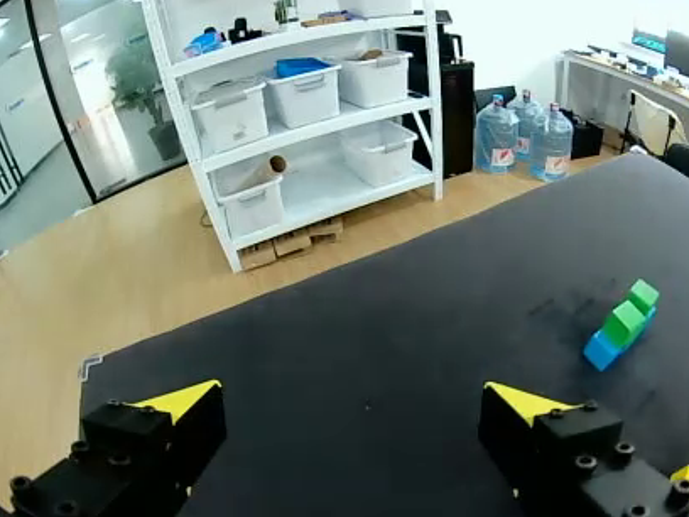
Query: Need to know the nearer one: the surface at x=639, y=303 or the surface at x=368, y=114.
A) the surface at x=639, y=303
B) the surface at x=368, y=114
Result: A
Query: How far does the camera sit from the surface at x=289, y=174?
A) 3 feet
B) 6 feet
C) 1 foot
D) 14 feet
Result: B
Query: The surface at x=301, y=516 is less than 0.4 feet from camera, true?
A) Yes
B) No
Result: B
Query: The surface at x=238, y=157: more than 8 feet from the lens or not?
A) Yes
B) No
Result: B
